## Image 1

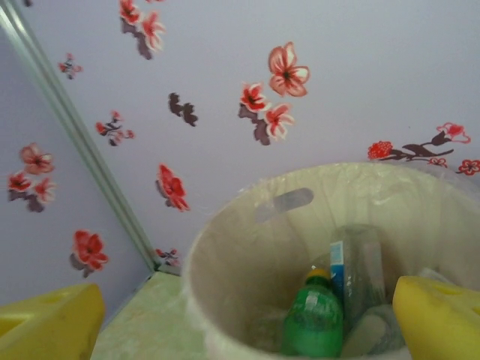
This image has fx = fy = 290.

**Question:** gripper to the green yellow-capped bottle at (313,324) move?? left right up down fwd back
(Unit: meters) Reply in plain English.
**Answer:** About 0.070 metres to the right, 0.182 metres down and 0.136 metres forward.

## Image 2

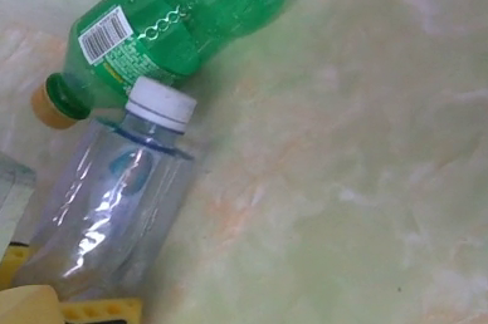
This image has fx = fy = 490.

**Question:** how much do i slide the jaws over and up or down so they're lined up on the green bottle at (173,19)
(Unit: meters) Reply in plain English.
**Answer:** The offset is 0.061 metres to the left and 0.014 metres up.

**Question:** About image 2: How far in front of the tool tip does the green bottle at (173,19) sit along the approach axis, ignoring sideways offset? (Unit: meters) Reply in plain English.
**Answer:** The green bottle at (173,19) is 0.166 metres ahead.

